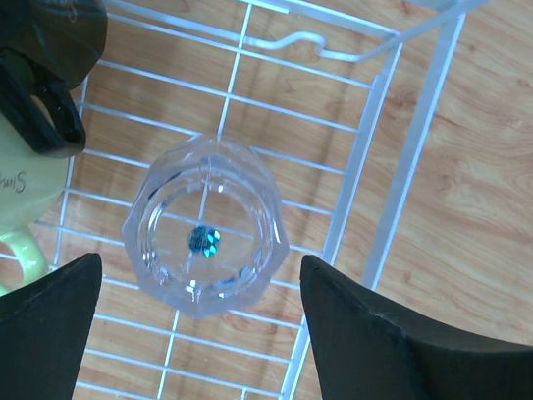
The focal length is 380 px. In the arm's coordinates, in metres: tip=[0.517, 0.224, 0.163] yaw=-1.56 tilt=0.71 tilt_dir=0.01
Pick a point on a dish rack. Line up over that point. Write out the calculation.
Dish rack: pixel (445, 6)
Where the gripper would land: (200, 260)
Gap right in the image ≈ 0.103 m
Gap up in the image ≈ 0.105 m
Image right, in the arm's axes = (cos(yaw), sin(yaw)) = (cos(-1.56), sin(-1.56)) = (0.011, -1.000)
Image up, in the arm's axes = (-sin(yaw), cos(yaw)) = (1.000, 0.011)
Move = gap right × image right + gap up × image up = 0.103 × (0.011, -1.000) + 0.105 × (1.000, 0.011) = (0.106, -0.102) m
Goal = tip + move = (0.517, 0.224) + (0.106, -0.102) = (0.623, 0.122) m
Length of the move = √(0.106² + (-0.102)²) = 0.147 m
Lined up before moving (within 0.02 m)? 0.147 ≥ 0.02, so no
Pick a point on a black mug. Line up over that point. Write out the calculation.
Black mug: pixel (27, 39)
Where the gripper would land: (200, 260)
Gap right in the image ≈ -0.070 m
Gap up in the image ≈ 0.089 m
Image right, in the arm's axes = (cos(yaw), sin(yaw)) = (cos(-1.56), sin(-1.56)) = (0.011, -1.000)
Image up, in the arm's axes = (-sin(yaw), cos(yaw)) = (1.000, 0.011)
Move = gap right × image right + gap up × image up = -0.070 × (0.011, -1.000) + 0.089 × (1.000, 0.011) = (0.088, 0.071) m
Goal = tip + move = (0.517, 0.224) + (0.088, 0.071) = (0.605, 0.295) m
Length of the move = √(0.088² + 0.071²) = 0.113 m
Lined up before moving (within 0.02 m)? 0.113 ≥ 0.02, so no
